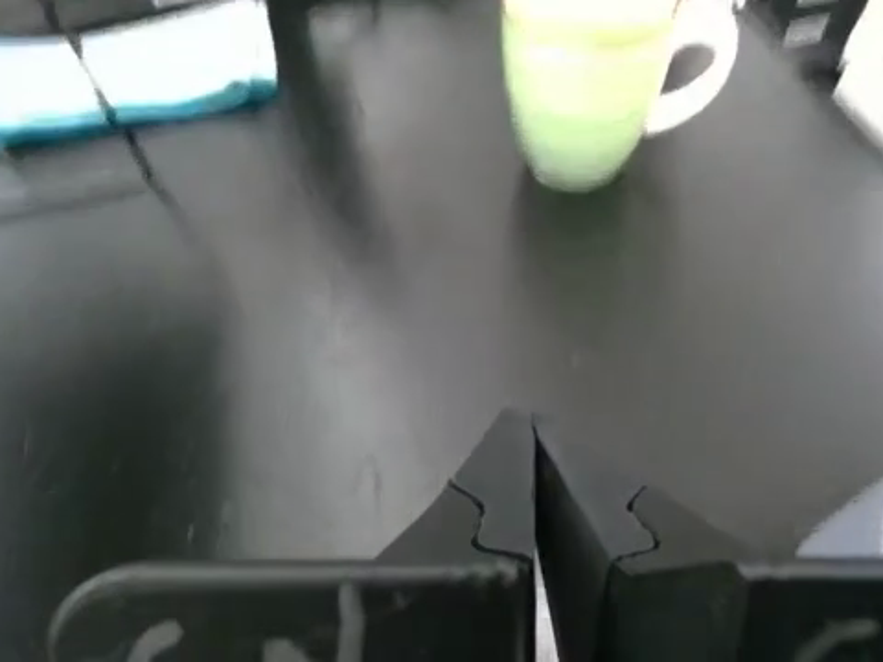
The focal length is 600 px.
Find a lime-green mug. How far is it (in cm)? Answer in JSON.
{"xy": [591, 48], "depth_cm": 27.2}
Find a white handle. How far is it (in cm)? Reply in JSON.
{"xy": [668, 113], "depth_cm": 33.6}
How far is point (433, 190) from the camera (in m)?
0.36
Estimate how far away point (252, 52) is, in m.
0.43
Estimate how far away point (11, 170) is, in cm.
39.1
